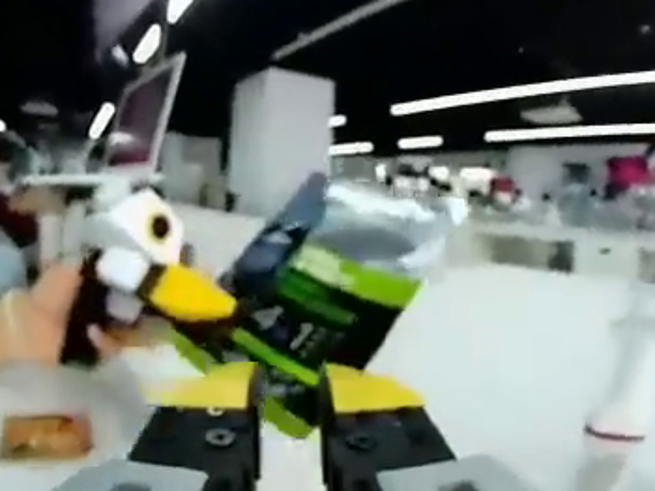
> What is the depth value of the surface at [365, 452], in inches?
2.9 inches
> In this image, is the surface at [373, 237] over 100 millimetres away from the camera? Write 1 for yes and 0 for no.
1
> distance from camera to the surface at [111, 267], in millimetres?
208 millimetres
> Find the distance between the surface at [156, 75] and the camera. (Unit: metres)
0.723 metres
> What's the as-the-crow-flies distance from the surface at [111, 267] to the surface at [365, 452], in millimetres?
191 millimetres
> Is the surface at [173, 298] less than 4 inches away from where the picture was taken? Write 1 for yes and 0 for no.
0
